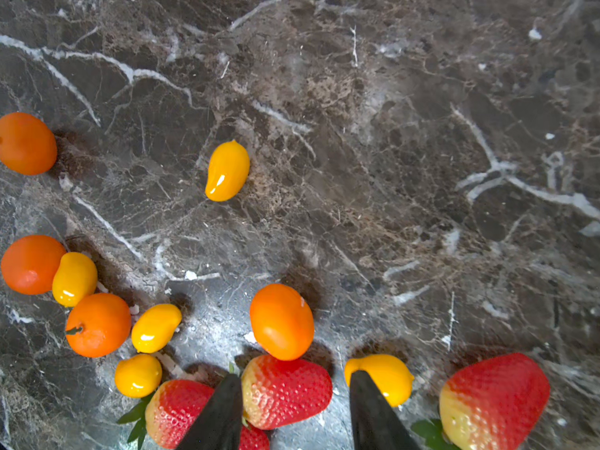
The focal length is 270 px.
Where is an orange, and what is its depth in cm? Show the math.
Location: (279, 310)
Edges: (257, 293), (306, 350)
Apparent size = √((306 − 257)² + (350 − 293)²) = 75 px
Actual size ≈ 4.2 cm
Distance = focal length × actual size ÷ apparent size = 270 × 4.2 ÷ 75 = 15.1 cm
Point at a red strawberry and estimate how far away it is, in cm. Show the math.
Location: (495, 394)
Edges: (457, 445), (529, 358)
Apparent size = √((529 − 457)² + (445 − 358)²) = 113 px
Actual size ≈ 5.9 cm
Distance = focal length × actual size ÷ apparent size = 270 × 5.9 ÷ 113 = 14.1 cm
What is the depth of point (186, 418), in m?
0.173
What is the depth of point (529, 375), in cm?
14.0
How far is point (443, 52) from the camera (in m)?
0.167
